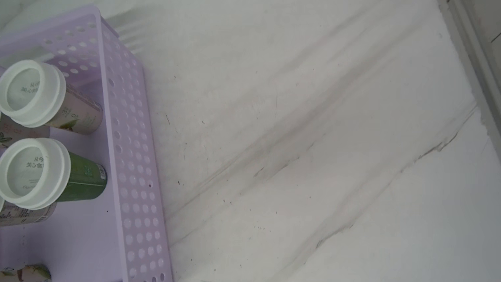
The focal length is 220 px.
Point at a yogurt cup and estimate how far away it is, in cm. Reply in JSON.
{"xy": [36, 98], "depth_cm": 23.5}
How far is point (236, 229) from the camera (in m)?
0.272
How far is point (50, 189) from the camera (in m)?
0.226
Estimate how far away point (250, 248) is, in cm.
26.6
